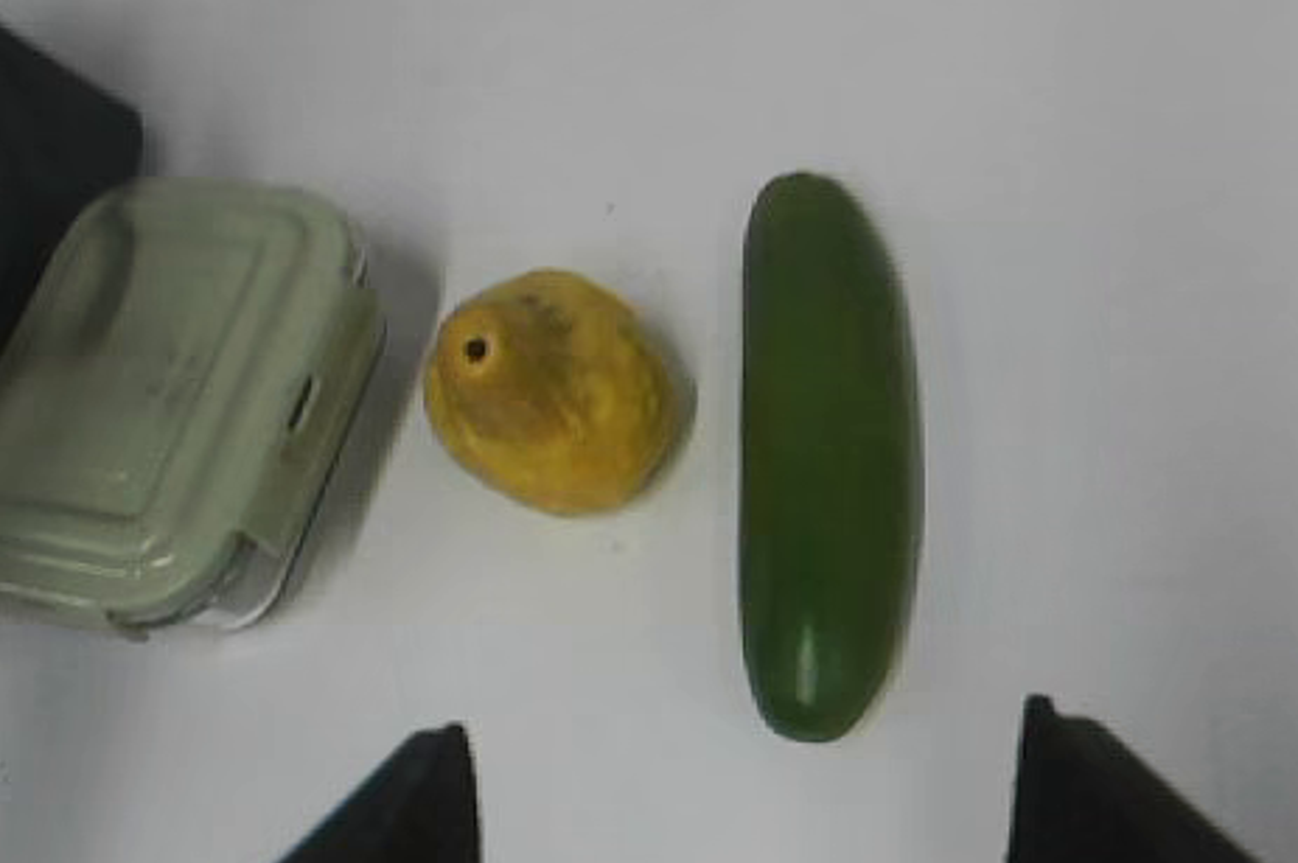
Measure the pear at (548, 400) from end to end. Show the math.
Real span ≈ 6.8 cm
Edges: (485, 485), (625, 299)
Span in pixels = √((625 - 485)² + (485 - 299)²) = 233 px
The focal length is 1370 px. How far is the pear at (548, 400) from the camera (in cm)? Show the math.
Distance from the camera = focal length × real span / span in pixels = 1370 × 6.8 / 233 = 40.0 cm
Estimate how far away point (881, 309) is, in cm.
39.7
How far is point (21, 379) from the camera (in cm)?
40.1
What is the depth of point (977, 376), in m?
0.415
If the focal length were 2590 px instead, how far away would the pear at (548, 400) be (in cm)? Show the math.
Distance from the camera = focal length × real span / span in pixels = 2590 × 6.8 / 233 = 75.6 cm
